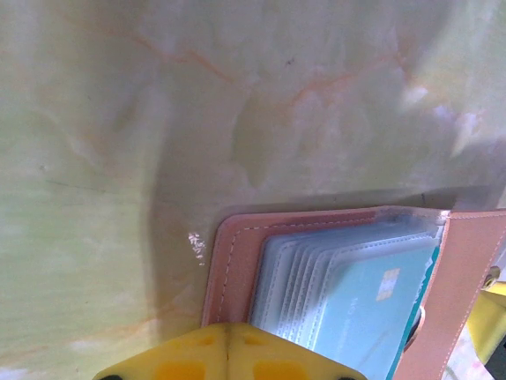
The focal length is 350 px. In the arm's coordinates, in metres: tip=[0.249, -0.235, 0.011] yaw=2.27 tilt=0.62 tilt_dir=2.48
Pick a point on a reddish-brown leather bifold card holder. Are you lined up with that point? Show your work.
Reddish-brown leather bifold card holder: at (473, 234)
Where the gripper would land, going straight down: (227, 319)
Gap right in the image: about 0.113 m
Gap up in the image: about 0.001 m
Image right, in the arm's axes = (cos(yaw), sin(yaw)) = (cos(2.27), sin(2.27)) = (-0.644, 0.765)
Image up, in the arm's axes = (-sin(yaw), cos(yaw)) = (-0.765, -0.644)
Move = gap right * image right + gap up * image up = 0.113 * (-0.644, 0.765) + 0.001 * (-0.765, -0.644) = (-0.074, 0.086) m
New position = tip + move = (0.249, -0.235) + (-0.074, 0.086) = (0.175, -0.149) m
Length of the move = sqrt((-0.074)^2 + 0.086^2) = 0.113 m
Lined up (within 0.02 m)? 0.113 >= 0.02, so no
